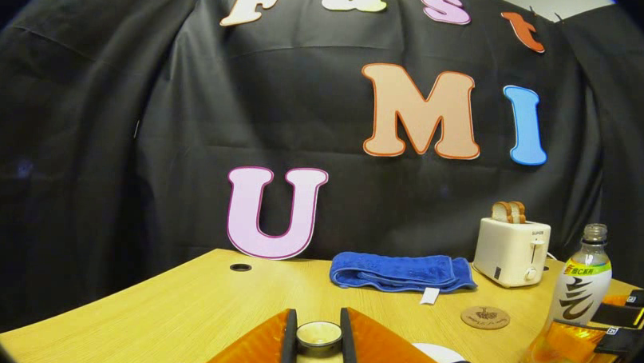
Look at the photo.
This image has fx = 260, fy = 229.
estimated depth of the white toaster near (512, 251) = 39.6 cm
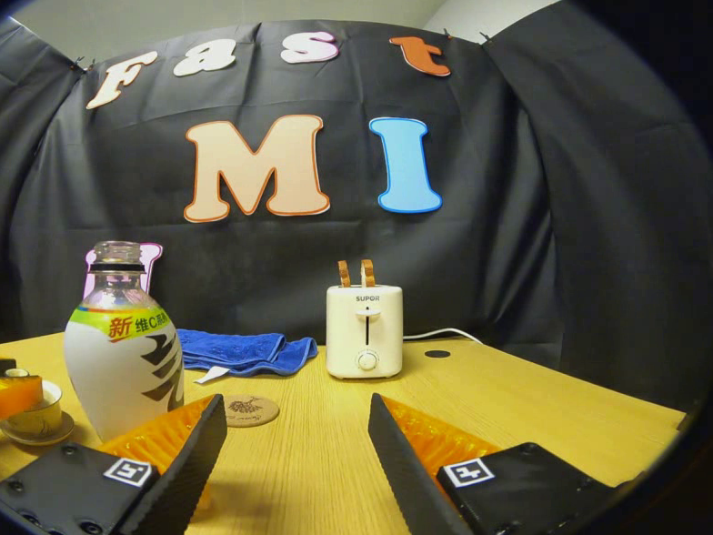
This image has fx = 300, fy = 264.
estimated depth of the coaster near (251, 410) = 30.5 cm
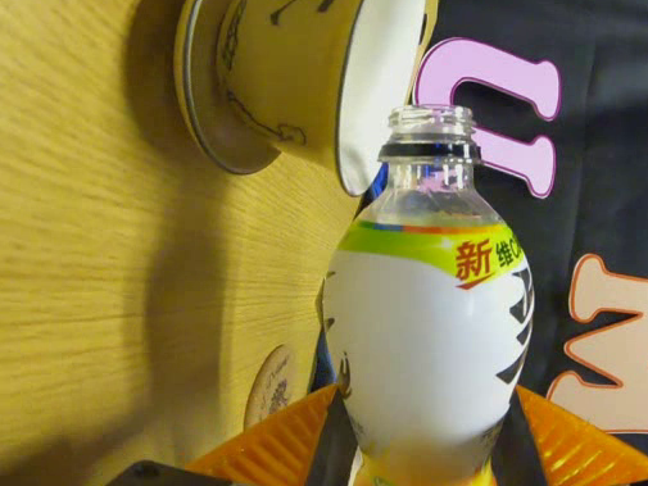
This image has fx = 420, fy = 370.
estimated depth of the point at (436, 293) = 9.1 cm
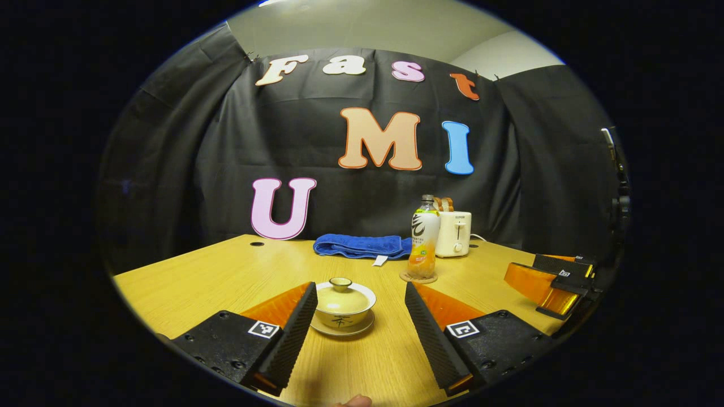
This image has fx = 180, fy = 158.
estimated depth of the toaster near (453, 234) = 47.0 cm
